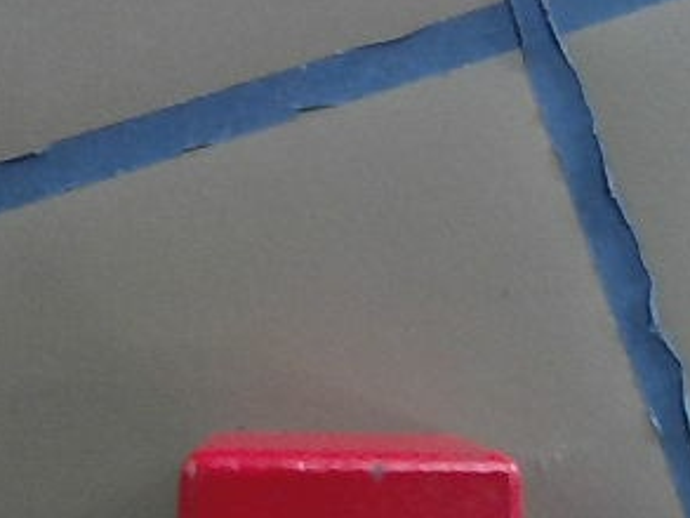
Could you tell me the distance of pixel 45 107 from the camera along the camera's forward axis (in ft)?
0.680

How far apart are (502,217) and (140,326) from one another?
0.235ft

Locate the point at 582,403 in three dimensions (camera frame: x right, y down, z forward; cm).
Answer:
(4.5, 2.7, 20.7)

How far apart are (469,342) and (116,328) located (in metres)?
0.066

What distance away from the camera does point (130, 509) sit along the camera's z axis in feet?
0.659

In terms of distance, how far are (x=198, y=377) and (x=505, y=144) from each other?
0.241ft

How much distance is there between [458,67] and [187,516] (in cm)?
10.4

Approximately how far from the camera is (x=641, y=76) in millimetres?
215

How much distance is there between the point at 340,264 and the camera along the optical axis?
20.8 cm

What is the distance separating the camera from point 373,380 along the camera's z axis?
20.6 cm

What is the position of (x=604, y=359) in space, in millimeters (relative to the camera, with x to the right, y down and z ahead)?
(49, 19, 209)

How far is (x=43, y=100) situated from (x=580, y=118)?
4.05 inches

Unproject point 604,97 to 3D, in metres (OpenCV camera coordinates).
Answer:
(0.050, -0.031, 0.214)

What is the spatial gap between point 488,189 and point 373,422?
0.163 ft

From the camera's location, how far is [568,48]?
0.214m

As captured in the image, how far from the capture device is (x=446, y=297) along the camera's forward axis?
20.8 centimetres

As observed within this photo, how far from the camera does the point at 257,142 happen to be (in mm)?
209

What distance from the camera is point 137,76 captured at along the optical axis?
0.209 meters
